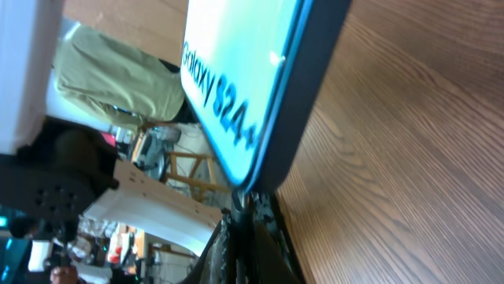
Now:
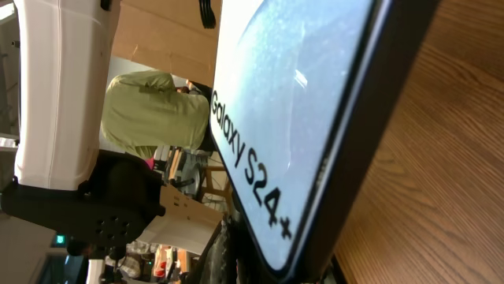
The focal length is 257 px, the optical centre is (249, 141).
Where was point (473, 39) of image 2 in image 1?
[434, 43]
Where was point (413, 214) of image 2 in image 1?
[367, 204]
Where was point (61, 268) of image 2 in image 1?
[1, 252]
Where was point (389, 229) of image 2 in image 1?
[344, 218]
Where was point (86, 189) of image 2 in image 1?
[26, 155]
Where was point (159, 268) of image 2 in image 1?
[114, 254]
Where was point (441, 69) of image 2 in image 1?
[404, 69]
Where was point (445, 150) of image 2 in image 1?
[400, 145]
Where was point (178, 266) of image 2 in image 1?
[134, 252]
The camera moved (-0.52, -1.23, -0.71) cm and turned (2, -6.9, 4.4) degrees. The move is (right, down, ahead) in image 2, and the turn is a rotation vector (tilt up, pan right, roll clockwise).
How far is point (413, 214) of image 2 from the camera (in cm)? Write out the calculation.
Match in image 1: (367, 204)
Lens distortion: small
Without the rotation = (367, 204) rotated by (-2, 6.9, -4.4) degrees = (414, 207)
Disparity in y = 207 - 214 = -7 px, too small to triangulate
Depth by eye ≈ 36.0 cm
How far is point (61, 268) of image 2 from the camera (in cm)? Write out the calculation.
Match in image 1: (1, 252)
Lens distortion: small
Without the rotation = (1, 252) rotated by (-2, 6.9, -4.4) degrees = (60, 268)
Disparity in x = 60 - 61 = -1 px, too small to triangulate
Depth by eye ≈ 364.3 cm
